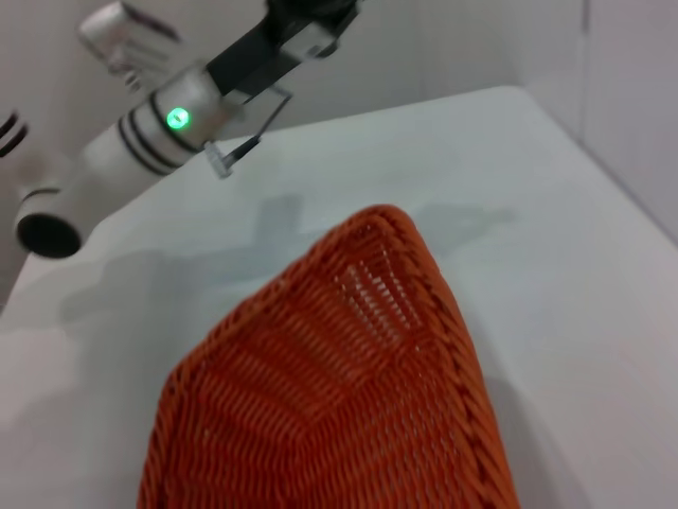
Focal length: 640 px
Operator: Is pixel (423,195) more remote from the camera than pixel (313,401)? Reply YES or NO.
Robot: YES.
